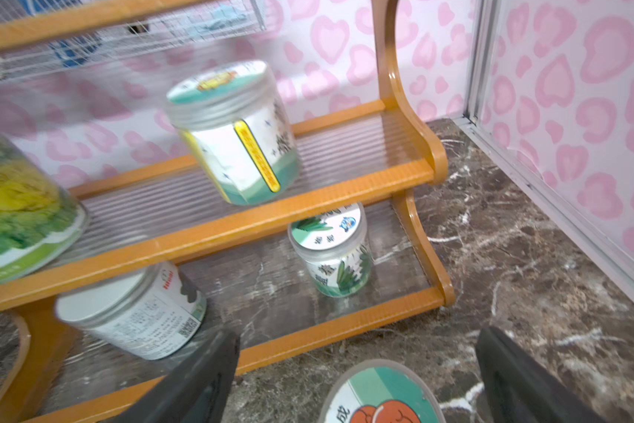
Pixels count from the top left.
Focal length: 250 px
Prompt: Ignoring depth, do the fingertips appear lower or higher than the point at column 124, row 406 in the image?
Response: higher

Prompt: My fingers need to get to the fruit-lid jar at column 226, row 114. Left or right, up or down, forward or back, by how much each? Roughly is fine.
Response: 9 centimetres left, 6 centimetres up and 11 centimetres forward

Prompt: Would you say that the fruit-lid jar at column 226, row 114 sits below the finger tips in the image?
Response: no

